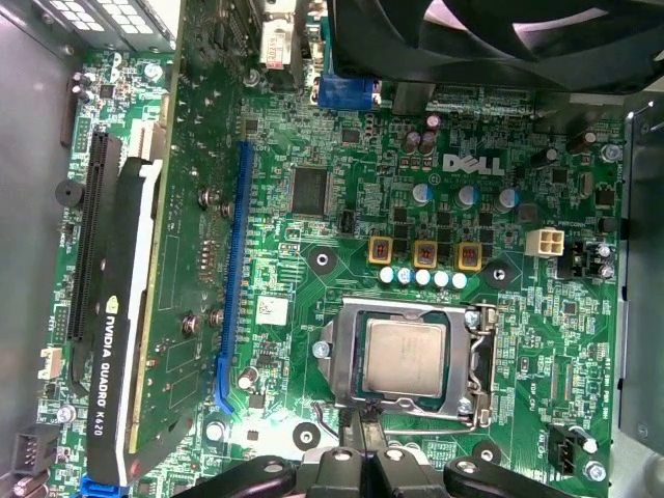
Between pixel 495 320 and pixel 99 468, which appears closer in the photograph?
pixel 99 468

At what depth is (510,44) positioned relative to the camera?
11.7 cm

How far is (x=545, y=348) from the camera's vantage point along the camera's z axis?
0.171m

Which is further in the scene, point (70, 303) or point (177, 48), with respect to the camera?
point (70, 303)

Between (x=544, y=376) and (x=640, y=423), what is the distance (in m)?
0.041

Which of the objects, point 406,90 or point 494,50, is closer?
point 494,50

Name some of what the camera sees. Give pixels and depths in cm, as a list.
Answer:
- graphics card (117,333): 10.7 cm
- cpu (403,356): 16.7 cm

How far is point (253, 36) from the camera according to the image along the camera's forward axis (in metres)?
0.174

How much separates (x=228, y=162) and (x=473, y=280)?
111 millimetres

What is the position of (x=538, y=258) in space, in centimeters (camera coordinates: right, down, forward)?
(8.8, 0.2, 17.3)

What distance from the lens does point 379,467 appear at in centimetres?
10.0

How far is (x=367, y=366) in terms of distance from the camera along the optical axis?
0.169 metres

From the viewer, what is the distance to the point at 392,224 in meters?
0.177

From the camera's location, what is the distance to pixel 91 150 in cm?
17.6

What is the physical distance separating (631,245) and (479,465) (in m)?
0.136

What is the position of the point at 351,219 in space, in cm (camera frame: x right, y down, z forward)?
(0.9, -1.5, 17.1)

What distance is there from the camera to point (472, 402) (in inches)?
6.66

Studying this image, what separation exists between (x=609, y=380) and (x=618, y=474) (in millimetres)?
44
